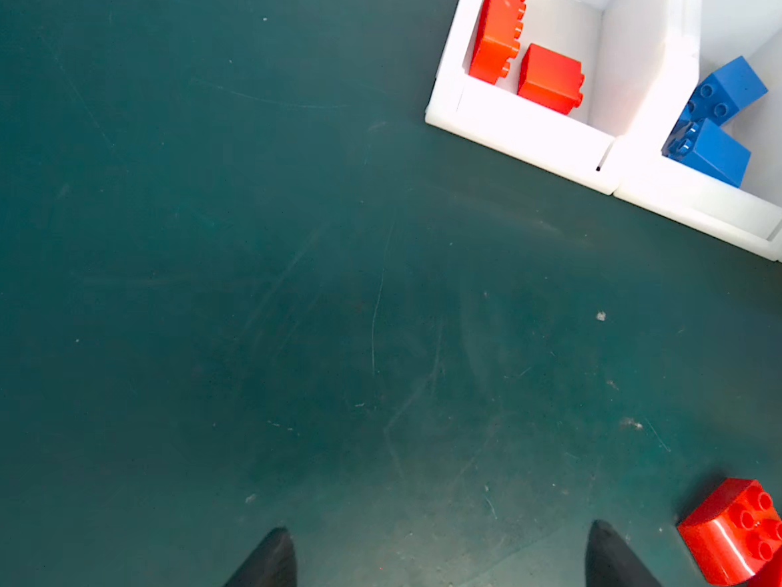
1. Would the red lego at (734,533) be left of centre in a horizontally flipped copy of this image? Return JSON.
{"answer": "yes"}
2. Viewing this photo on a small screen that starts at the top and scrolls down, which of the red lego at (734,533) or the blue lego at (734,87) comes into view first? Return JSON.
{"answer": "the blue lego"}
